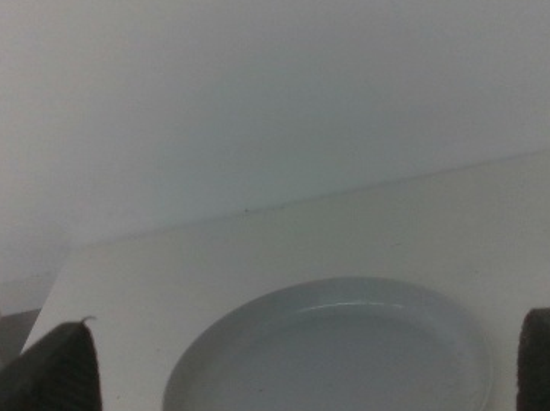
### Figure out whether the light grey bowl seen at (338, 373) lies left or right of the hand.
right

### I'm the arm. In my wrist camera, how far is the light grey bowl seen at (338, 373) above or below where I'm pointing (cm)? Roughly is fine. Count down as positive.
18

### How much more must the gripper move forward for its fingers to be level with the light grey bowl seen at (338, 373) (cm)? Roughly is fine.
25

